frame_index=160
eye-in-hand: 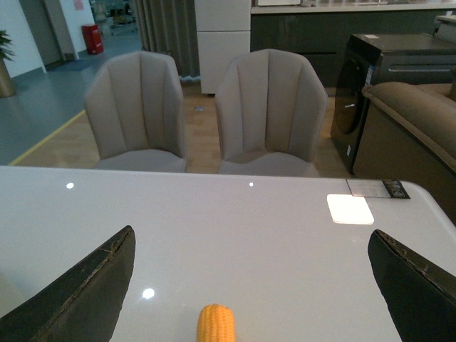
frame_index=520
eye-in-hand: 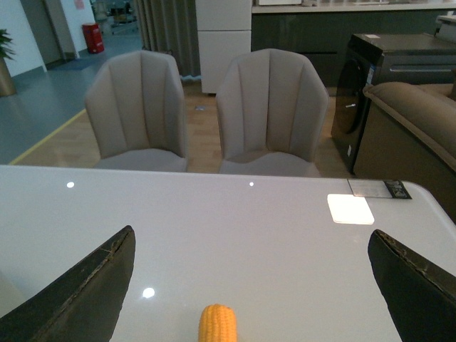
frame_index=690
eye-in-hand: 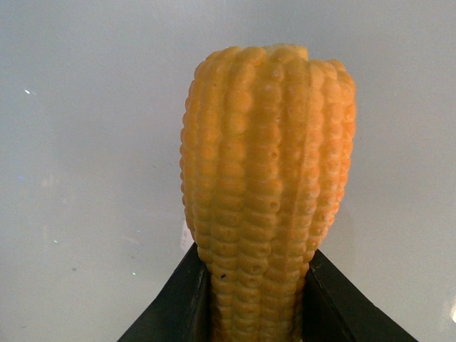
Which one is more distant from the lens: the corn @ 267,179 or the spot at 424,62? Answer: the spot at 424,62
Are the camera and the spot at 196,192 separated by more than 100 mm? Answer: nope
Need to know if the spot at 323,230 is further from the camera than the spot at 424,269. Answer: nope
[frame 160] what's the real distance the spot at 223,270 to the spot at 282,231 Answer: around 157 mm
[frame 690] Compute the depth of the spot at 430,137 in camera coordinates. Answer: around 158 mm
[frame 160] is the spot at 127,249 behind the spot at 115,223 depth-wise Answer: nope
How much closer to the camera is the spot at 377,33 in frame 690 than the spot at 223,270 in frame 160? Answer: 352 mm
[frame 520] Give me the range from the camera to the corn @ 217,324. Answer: around 358 mm
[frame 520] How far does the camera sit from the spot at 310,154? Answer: around 1194 mm
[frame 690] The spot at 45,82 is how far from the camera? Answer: around 185 mm
